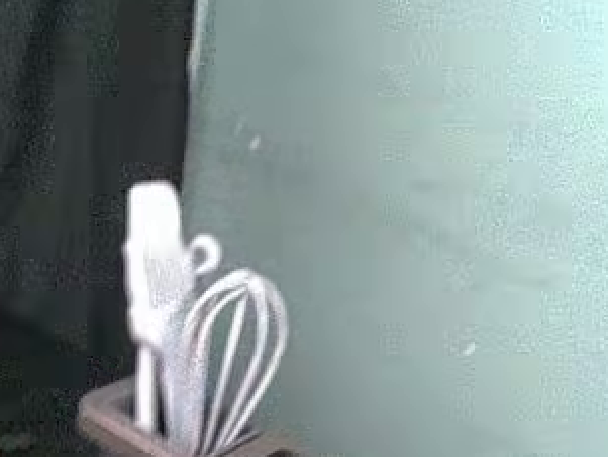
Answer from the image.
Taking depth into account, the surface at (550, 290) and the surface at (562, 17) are 0.257 metres apart.
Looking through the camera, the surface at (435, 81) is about 0.840 metres away.
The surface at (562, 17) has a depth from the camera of 0.776 metres.
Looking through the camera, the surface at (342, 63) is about 0.886 metres away.
